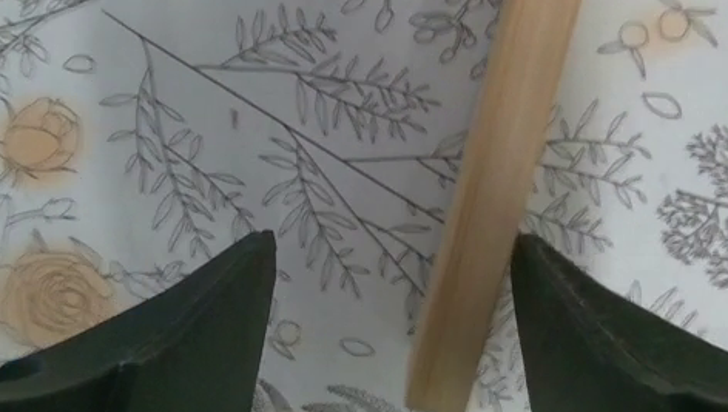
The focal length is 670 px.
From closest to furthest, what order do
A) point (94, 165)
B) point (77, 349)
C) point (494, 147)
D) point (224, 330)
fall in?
1. point (77, 349)
2. point (224, 330)
3. point (494, 147)
4. point (94, 165)

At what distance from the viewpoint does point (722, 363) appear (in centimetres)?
7.7

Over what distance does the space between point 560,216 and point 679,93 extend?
0.125ft

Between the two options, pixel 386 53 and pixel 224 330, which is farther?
pixel 386 53

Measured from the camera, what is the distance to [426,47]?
146 millimetres

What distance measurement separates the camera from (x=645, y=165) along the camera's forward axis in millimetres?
145

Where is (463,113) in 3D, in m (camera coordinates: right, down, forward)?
(0.023, -0.021, 0.148)

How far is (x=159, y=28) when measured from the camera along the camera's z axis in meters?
0.152

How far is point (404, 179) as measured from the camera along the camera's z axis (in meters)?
0.152

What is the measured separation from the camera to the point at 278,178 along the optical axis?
6.09 inches

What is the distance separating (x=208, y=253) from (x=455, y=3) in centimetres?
8.1

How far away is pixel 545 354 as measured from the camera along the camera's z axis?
113 millimetres

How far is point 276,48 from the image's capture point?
150 mm

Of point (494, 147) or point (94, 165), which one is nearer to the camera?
point (494, 147)

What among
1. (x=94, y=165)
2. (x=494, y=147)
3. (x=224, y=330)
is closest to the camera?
(x=224, y=330)

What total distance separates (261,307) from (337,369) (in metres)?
0.035

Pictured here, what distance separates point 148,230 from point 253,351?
0.048 metres

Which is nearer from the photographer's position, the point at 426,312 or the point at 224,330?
the point at 224,330

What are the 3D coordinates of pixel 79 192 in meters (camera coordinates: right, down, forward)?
(-0.067, -0.004, 0.160)

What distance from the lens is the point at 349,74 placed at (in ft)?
0.488

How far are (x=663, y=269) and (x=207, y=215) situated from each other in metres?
0.106

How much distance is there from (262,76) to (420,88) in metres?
0.036

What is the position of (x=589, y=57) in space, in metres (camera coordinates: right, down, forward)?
(0.050, -0.033, 0.143)
